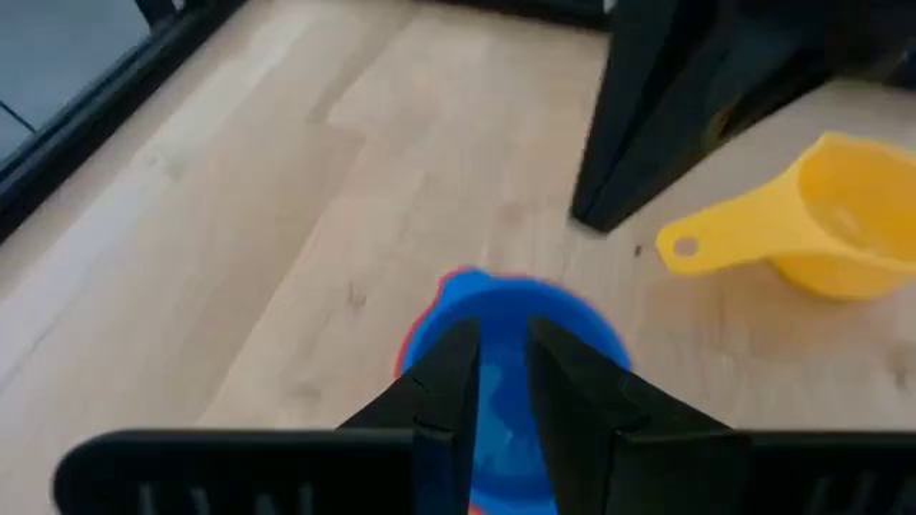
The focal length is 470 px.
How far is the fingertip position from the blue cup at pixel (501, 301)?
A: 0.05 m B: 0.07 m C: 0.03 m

A

